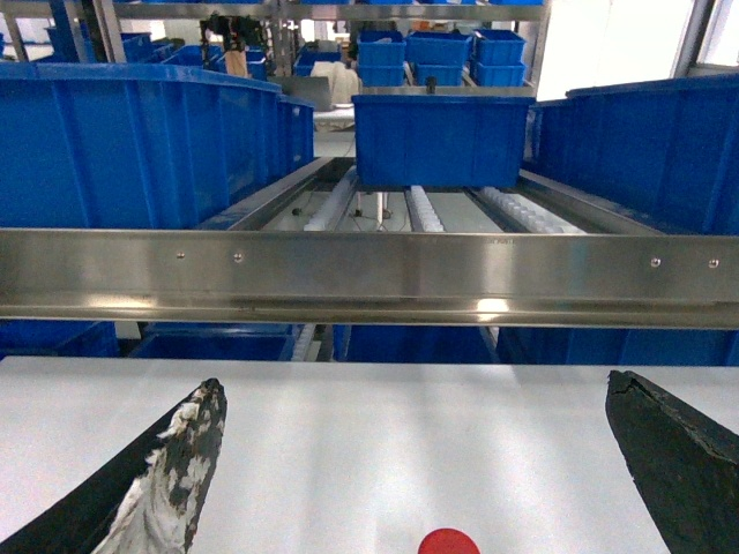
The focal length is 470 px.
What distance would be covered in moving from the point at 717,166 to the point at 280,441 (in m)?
0.511

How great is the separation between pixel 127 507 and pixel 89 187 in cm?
46.3

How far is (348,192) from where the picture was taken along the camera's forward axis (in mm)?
853

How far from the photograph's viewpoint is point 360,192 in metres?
0.912

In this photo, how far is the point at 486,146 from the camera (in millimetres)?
881

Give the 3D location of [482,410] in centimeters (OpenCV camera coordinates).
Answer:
(10.6, 12.6, 48.0)

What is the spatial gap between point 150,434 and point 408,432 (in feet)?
1.303

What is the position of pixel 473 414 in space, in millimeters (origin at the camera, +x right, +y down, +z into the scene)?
(96, 128, 473)

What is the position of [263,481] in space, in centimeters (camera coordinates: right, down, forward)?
(-9.9, 16.7, 40.2)

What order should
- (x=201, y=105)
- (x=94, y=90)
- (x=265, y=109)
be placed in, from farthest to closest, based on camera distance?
1. (x=265, y=109)
2. (x=201, y=105)
3. (x=94, y=90)

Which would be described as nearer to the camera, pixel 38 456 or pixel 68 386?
pixel 38 456

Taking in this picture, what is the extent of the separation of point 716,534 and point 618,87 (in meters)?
0.754

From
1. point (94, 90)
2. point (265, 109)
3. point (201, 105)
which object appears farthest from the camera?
point (265, 109)

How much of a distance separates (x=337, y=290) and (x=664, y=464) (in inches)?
15.49

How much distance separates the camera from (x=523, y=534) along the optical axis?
1.190ft

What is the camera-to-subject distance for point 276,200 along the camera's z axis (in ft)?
2.176

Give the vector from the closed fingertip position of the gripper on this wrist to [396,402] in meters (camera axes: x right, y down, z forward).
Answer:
(0.010, 0.097, 0.388)

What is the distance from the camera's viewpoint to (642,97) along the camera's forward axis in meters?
0.616

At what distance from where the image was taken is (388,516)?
37.5 centimetres

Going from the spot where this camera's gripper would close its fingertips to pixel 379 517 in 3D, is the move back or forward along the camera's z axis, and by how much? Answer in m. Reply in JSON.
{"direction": "forward", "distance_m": 0.274}

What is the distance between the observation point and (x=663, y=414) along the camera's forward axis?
0.272 ft

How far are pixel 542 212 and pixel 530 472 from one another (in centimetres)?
40.5

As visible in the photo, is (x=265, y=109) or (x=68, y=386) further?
(x=265, y=109)

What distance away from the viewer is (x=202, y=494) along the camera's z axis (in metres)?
0.089

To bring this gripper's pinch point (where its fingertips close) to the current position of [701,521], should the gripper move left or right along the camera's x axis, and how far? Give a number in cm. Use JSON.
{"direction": "right", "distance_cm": 4.5}

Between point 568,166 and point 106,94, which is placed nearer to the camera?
point 106,94

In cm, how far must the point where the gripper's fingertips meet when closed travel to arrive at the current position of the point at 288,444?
37.1
